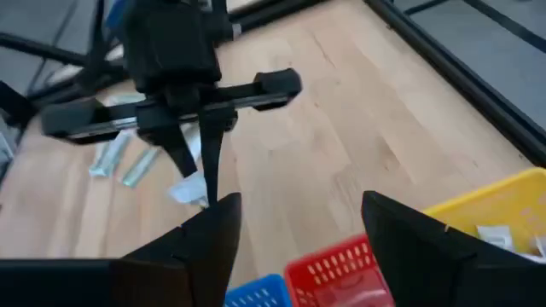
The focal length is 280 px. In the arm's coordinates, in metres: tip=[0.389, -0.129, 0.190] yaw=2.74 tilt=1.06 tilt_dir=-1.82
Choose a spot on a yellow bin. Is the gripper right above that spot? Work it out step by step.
Yellow bin: pixel (507, 203)
Where the gripper would land: (339, 300)
Gap right in the picture ≈ 0.153 m
Gap up in the picture ≈ 0.062 m
Picture right, in the arm's axes = (cos(yaw), sin(yaw)) = (cos(2.74), sin(2.74)) = (-0.920, 0.391)
Picture up, in the arm's axes = (-sin(yaw), cos(yaw)) = (-0.391, -0.920)
Move = gap right × picture right + gap up × picture up = 0.153 × (-0.920, 0.391) + 0.062 × (-0.391, -0.920) = (-0.165, 0.003) m
Goal = tip + move = (0.389, -0.129) + (-0.165, 0.003) = (0.224, -0.126) m
Distance to move = √((-0.165)² + 0.003²) = 0.165 m
Lined up (within 0.02 m)? 0.165 ≥ 0.02, so no
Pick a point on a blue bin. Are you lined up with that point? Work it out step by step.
Blue bin: pixel (264, 293)
Where the gripper would land: (339, 300)
Gap right in the picture ≈ -0.059 m
Gap up in the picture ≈ 0.002 m
Picture right, in the arm's axes = (cos(yaw), sin(yaw)) = (cos(2.74), sin(2.74)) = (-0.920, 0.391)
Picture up, in the arm's axes = (-sin(yaw), cos(yaw)) = (-0.391, -0.920)
Move = gap right × picture right + gap up × picture up = -0.059 × (-0.920, 0.391) + 0.002 × (-0.391, -0.920) = (0.053, -0.025) m
Goal = tip + move = (0.389, -0.129) + (0.053, -0.025) = (0.442, -0.154) m
Distance to move = √(0.053² + (-0.025)²) = 0.059 m
Lined up (within 0.02 m)? 0.059 ≥ 0.02, so no
